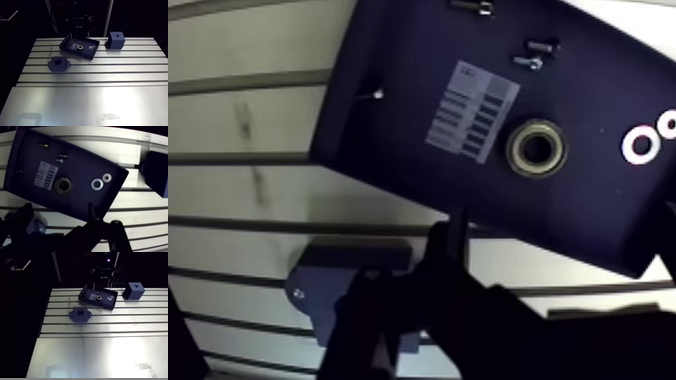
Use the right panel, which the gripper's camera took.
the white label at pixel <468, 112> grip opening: 3.6 centimeters
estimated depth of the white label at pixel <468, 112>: 23.7 centimeters
